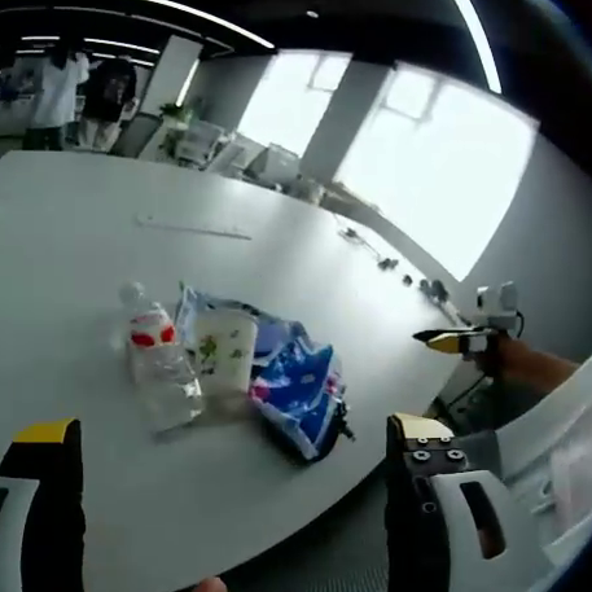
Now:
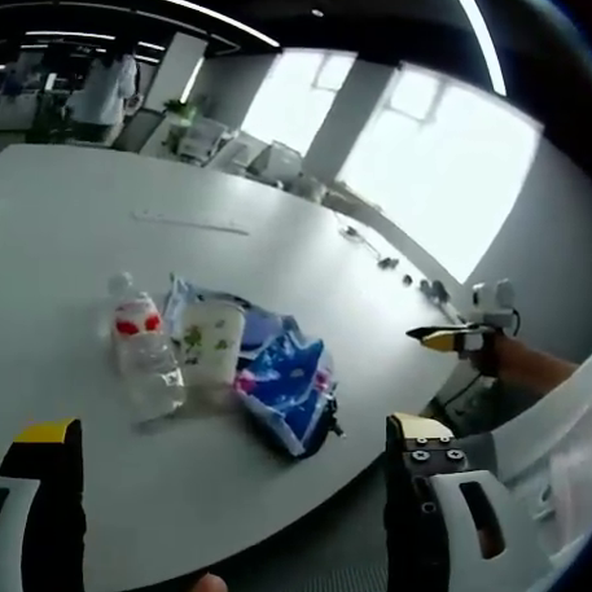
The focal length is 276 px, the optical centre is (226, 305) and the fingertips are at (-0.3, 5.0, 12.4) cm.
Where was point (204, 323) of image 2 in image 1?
[218, 333]
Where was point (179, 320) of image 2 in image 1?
[191, 329]
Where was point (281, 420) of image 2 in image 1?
[296, 426]
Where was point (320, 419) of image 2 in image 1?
[331, 422]
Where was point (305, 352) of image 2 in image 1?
[314, 358]
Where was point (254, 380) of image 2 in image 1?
[268, 387]
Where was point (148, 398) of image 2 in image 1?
[163, 407]
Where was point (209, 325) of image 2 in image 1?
[224, 335]
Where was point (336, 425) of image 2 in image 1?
[346, 428]
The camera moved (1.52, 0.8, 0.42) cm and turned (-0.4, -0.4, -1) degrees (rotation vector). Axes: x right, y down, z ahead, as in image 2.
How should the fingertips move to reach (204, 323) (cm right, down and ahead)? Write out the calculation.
In image 1: (218, 333)
Lens distortion: small
Without the rotation = (218, 333) rotated by (0.4, 0.4, 1) degrees = (219, 331)
Shift in x = 219 - 204 = 15 px
Pixels from centre = 219 - 226 = -7 px
Depth = (focal length * move right - pixels from centre * move ahead) / shift = (276 * 1.52 - (-7) * 0.42) / 15 = (419.52 - (-2.94)) / 15 = 422.46 / 15 = 28.2 cm
Right of the camera = (x - centre x) * depth / focal length = (204 - 226) * 28.2 / 276 = -2.2 cm
Down from the camera = (y - centre y) * depth / focal length = (323 - 305) * 28.2 / 276 = 1.8 cm
From the fingertips = (right, down, depth) - fingertips = (-2.2, 1.8, 28.2) - (-0.3, 5.0, 12.4) = (-1.9, -3.2, 15.8) cm
Between the fingers? no
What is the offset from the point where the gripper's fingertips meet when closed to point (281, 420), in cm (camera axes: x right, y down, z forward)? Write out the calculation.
In image 1: (296, 426)
Lens distortion: too large to triangulate
Depth by eye: about 23.7 cm
Right of the camera: about 5.1 cm
Down from the camera: about 10.7 cm
From the fingertips = (right, down, depth) - fingertips = (5.1, 10.7, 23.7) - (-0.3, 5.0, 12.4) = (5.4, 5.7, 11.3) cm
Between the fingers? no
